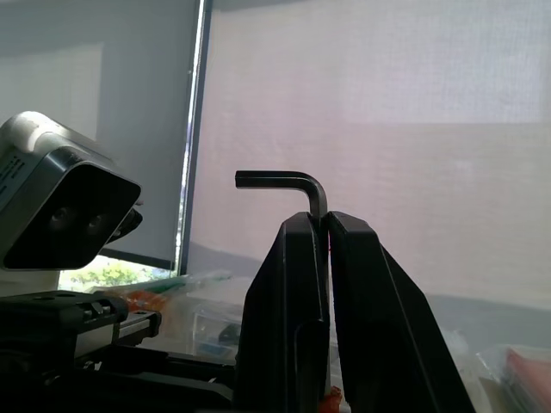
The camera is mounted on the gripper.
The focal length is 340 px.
Report the depth value at the surface at 228,351.
Answer:
46 centimeters
The surface at 24,175 nearer to the lens than the surface at 317,112? True or false?
Answer:
true
Determine the additional camera distance of the surface at 250,78 over the surface at 421,166.
Answer:
14 centimeters
Checking: how far is the surface at 421,166 from the surface at 24,175?
Answer:
68 centimeters
please estimate depth for the surface at 119,210
Answer:
14 centimeters
